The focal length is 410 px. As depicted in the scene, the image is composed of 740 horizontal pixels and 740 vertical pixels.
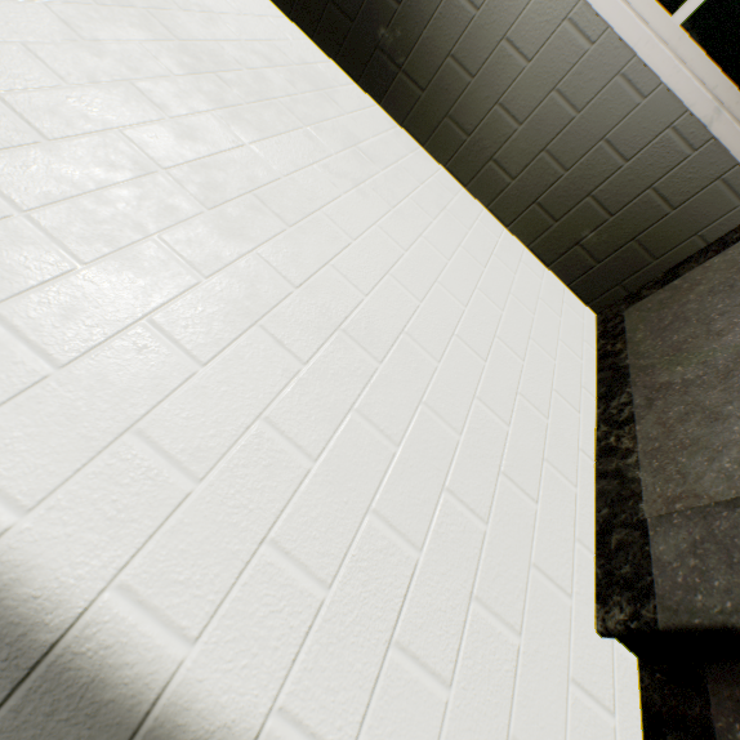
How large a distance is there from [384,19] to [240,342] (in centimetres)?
203

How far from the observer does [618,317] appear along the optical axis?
2263 millimetres

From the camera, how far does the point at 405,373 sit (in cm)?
129

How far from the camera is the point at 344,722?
741 mm

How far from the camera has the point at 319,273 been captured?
1.29 metres

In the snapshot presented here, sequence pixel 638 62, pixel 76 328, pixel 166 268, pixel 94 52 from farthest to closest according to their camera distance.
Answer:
pixel 638 62 > pixel 94 52 > pixel 166 268 > pixel 76 328

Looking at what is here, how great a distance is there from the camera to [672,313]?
191 centimetres

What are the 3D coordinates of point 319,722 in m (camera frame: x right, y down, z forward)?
(-0.09, 0.60, 0.72)

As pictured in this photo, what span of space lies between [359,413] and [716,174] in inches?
81.4

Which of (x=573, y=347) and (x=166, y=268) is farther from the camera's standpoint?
(x=573, y=347)

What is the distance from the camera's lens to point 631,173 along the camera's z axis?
2.02m

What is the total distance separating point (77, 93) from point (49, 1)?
0.43 m

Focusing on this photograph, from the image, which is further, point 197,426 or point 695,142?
point 695,142

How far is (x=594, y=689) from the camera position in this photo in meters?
1.09

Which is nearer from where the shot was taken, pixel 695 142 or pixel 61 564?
pixel 61 564

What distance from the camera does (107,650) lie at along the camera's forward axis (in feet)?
2.01

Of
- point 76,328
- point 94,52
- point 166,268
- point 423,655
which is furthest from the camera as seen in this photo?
point 94,52

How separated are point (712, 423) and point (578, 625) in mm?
767

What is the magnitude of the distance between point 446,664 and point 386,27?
2635 millimetres

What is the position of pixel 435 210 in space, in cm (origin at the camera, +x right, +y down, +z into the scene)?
(31, -78, 200)

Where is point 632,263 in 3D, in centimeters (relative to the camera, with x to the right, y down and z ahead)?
(142, -58, 226)

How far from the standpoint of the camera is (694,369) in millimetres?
1573

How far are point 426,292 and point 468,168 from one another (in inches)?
44.8
